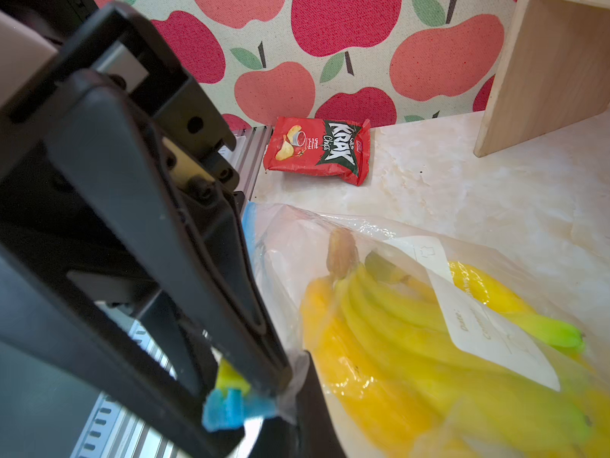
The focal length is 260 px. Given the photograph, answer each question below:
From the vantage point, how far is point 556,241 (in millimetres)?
320

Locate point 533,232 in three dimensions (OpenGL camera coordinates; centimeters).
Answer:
(28.4, -0.3, -33.3)

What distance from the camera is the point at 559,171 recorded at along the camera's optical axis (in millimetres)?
375

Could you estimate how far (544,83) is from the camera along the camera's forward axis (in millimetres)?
353

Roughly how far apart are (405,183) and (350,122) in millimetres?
169

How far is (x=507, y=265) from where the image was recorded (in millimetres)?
315

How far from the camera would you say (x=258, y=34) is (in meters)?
0.479

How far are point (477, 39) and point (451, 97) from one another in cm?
10.0

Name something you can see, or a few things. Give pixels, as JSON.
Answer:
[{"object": "zip-top bag", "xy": [381, 246]}]

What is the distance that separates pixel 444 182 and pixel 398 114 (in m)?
0.242

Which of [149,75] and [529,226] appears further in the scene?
[529,226]

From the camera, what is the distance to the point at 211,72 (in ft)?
1.779

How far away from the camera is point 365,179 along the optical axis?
17.70 inches

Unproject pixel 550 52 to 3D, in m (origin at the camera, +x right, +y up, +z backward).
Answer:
(0.304, 0.205, -0.324)

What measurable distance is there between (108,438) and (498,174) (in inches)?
23.96

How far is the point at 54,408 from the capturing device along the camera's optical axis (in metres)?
0.328

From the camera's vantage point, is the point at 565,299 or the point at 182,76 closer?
the point at 182,76

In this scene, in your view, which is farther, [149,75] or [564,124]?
[564,124]
